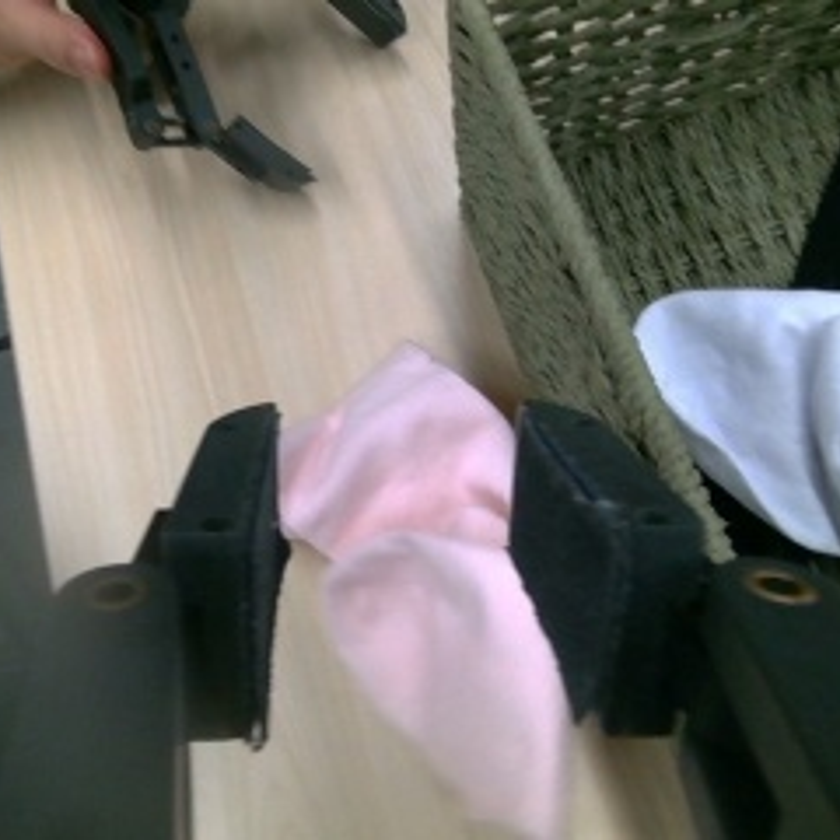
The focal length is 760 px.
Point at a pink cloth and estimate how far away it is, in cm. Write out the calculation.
Position in the image: (397, 463)
Edge pixels: (377, 371), (460, 797)
Size in the image = √((460 − 377)² + (797 − 371)²) = 434 px
Physical size ≈ 14.6 cm
Distance from the camera = focal length × physical size / size in the image = 760 × 14.6 / 434 = 25.6 cm
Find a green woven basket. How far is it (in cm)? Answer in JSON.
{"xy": [656, 113], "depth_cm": 28.0}
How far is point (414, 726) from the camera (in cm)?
25.6
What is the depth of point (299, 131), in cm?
33.6
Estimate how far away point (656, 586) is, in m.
0.072
